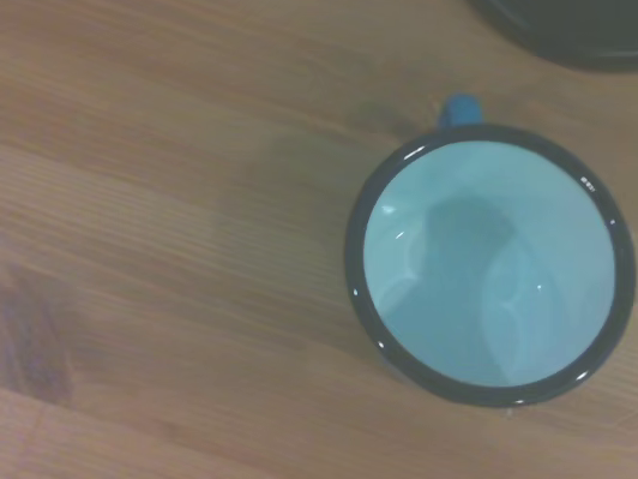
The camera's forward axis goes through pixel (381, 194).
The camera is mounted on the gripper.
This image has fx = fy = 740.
(1) Where in 3D space is the short blue handle, relative to the camera? Use the camera axes x right, y down, z forward and give the answer in cm.
Solution: (2.9, -3.1, 26.8)
(2) Assuming the axes x right, y down, z forward, what is the location of the mug in cm relative to the camera?
Solution: (4.4, 2.4, 30.6)
